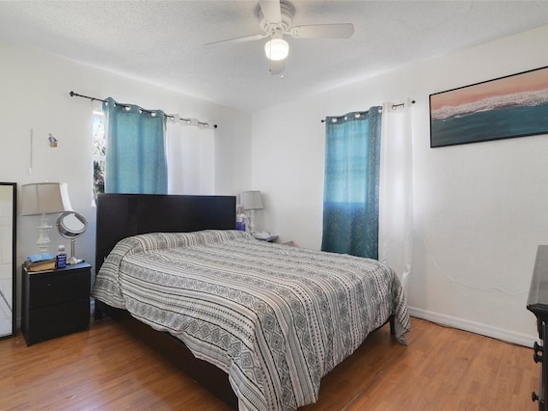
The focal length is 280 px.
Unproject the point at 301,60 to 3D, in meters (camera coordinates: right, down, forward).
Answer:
(0.28, -1.49, 2.91)

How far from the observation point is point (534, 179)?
92.7 inches

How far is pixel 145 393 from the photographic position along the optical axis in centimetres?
177

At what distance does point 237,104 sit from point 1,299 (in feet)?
11.4

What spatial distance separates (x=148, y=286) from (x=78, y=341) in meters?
0.93

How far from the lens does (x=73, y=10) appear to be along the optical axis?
2.11m

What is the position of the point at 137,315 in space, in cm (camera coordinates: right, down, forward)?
(-103, 84, 215)

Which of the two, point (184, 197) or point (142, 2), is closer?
point (142, 2)

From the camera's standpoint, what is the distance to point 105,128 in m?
3.08

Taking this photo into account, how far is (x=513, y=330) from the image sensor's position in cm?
243

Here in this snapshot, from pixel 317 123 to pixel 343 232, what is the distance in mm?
1523

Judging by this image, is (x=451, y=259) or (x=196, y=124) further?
(x=196, y=124)

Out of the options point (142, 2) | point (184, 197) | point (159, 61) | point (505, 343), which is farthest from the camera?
point (184, 197)

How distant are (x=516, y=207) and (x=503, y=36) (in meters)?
1.50

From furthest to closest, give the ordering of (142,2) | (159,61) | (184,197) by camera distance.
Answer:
(184,197) → (159,61) → (142,2)

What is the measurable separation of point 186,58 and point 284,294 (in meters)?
2.53

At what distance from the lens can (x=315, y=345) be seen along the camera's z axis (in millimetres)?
1602

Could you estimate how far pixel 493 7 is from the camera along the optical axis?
2.09 metres

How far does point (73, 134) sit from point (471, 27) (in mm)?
3817

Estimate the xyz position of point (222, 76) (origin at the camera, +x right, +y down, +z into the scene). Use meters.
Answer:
(-0.59, -1.49, 3.28)

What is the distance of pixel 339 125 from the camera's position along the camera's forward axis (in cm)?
355

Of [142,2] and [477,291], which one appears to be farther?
[477,291]

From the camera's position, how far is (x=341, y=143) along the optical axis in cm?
354
